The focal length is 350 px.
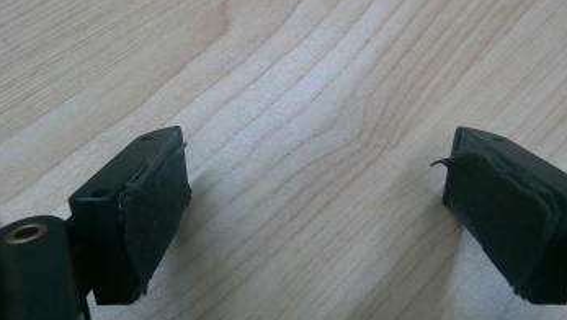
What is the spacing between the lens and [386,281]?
0.319 feet

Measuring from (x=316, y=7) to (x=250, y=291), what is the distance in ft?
0.340

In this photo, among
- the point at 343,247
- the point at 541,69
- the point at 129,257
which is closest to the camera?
the point at 129,257

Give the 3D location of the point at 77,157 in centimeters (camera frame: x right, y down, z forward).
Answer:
(-6.4, -0.1, 11.1)

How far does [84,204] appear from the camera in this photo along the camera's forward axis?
0.205 ft

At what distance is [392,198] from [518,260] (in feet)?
0.129

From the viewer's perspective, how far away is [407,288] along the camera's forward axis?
97 millimetres

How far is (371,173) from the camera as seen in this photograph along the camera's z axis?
10.9 centimetres

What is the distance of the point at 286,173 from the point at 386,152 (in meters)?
0.032

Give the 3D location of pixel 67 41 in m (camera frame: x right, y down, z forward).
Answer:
(-0.078, -0.043, 0.128)

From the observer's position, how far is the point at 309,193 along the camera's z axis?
10.7cm

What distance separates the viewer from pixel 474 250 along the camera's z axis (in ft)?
0.330

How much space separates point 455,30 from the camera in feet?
0.427

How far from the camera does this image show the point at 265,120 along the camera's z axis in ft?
0.381

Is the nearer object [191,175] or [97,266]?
[97,266]

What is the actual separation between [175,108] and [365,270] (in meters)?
0.078

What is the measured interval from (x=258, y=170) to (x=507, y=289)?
0.078 m

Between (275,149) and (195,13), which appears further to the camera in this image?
(195,13)

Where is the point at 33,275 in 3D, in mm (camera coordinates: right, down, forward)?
(-38, 18, 55)

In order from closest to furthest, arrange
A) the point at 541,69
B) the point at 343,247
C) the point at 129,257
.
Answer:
the point at 129,257, the point at 343,247, the point at 541,69

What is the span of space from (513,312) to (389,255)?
0.036 m

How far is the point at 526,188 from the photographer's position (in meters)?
0.068

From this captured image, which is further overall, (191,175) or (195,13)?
(195,13)
